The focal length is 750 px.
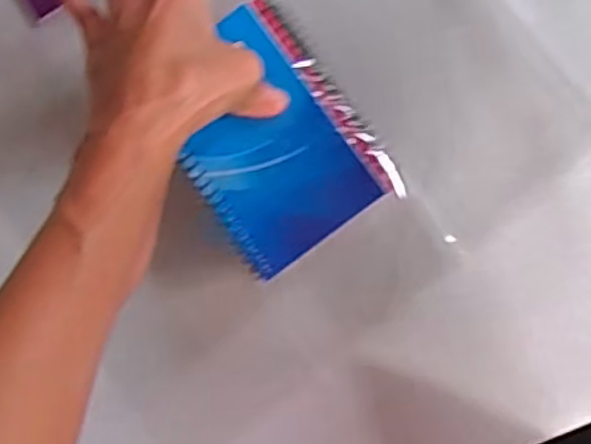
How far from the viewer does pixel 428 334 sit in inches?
17.75

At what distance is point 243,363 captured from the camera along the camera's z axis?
0.468 metres

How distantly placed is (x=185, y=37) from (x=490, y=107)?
0.194m

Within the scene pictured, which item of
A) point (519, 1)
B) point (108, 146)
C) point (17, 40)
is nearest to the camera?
point (108, 146)

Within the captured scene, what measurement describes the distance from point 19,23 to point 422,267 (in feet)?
1.003

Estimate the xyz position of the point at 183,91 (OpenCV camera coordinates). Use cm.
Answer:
(-5.0, -5.8, 32.9)

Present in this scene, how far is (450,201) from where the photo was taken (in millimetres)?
443

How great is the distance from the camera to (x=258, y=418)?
469 millimetres

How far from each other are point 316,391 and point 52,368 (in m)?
0.221

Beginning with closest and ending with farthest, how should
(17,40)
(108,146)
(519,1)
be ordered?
1. (108,146)
2. (519,1)
3. (17,40)

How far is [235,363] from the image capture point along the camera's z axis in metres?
0.468

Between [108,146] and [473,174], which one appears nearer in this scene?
[108,146]

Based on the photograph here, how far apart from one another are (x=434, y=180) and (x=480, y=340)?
3.85 inches

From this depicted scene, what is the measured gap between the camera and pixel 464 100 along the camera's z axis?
0.444m

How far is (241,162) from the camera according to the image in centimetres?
41.2

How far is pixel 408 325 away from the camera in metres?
0.453

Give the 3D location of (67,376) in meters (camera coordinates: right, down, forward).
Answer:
(-0.086, 0.058, 0.283)

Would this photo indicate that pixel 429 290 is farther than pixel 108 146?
Yes

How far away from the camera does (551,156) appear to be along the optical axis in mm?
438

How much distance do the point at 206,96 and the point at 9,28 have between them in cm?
22.4

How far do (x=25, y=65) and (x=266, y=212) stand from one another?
0.669ft

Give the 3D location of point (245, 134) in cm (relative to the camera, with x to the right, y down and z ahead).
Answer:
(-2.8, -4.9, 41.1)
